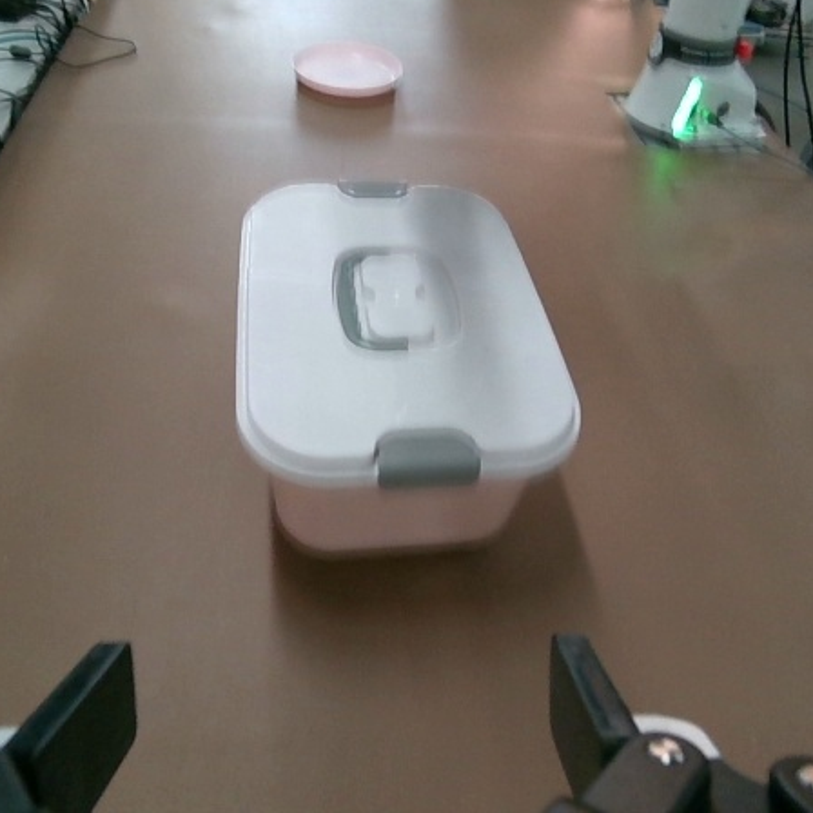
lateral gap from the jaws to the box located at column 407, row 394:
21 mm right.
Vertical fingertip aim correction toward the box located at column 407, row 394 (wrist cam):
Up.
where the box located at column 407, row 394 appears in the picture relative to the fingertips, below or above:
Above.
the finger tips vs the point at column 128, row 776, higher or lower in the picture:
Higher.
